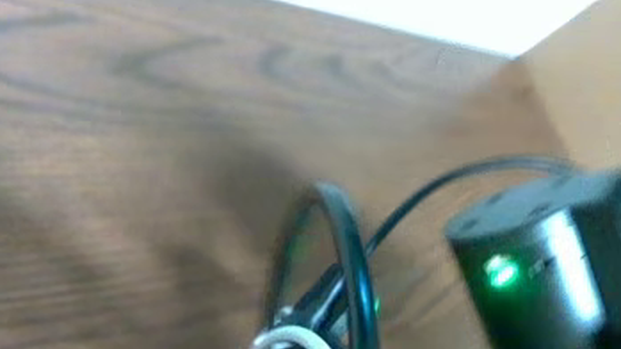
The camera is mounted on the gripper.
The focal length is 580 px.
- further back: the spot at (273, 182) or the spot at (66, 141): the spot at (273, 182)
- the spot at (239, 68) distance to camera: 51 centimetres
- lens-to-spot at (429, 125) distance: 67 centimetres
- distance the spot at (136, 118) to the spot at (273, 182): 12 centimetres
